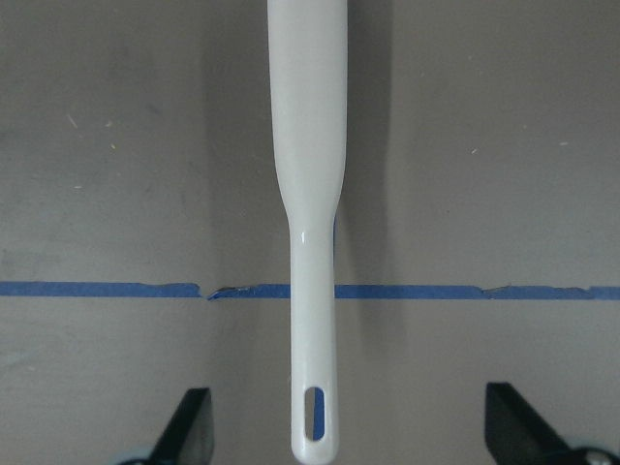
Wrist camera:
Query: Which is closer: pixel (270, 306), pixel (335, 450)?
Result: pixel (335, 450)
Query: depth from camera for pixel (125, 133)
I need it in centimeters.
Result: 27.2 centimetres
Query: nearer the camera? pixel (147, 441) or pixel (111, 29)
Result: pixel (111, 29)
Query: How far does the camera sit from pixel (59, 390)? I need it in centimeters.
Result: 30.5 centimetres
